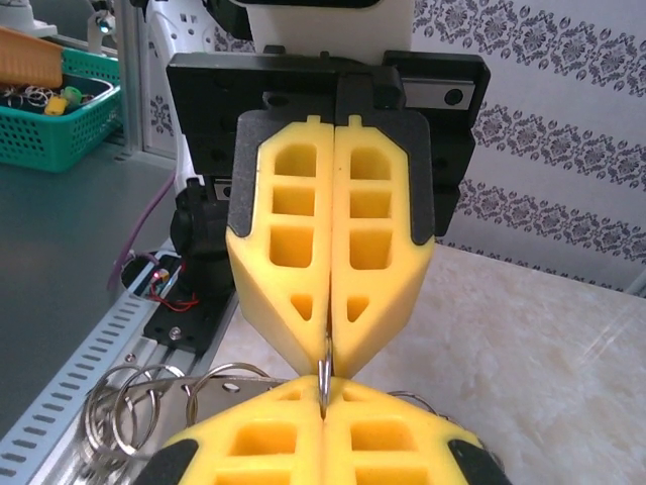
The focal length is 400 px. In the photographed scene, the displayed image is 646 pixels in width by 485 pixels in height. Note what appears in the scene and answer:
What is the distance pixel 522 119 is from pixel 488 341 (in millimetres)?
365

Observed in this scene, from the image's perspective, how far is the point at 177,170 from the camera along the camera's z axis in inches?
16.54

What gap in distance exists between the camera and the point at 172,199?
2.073ft

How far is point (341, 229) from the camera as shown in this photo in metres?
0.098

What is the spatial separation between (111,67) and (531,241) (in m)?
0.896

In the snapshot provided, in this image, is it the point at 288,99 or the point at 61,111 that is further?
the point at 61,111

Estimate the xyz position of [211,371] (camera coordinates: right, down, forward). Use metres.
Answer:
(-0.111, 0.124, 0.394)

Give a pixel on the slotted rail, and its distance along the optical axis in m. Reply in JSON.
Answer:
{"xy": [72, 364], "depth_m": 0.378}

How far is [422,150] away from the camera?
108 mm

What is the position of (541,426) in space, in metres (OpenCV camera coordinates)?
(0.246, 0.202, 0.442)

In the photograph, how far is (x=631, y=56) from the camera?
573 mm

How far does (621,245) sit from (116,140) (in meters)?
0.966

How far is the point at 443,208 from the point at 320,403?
4.00 inches

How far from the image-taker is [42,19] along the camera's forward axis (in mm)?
1134

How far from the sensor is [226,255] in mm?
428

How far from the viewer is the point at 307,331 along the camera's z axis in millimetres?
88

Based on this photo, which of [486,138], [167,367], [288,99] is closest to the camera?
[288,99]

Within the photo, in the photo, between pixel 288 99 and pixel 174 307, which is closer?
pixel 288 99
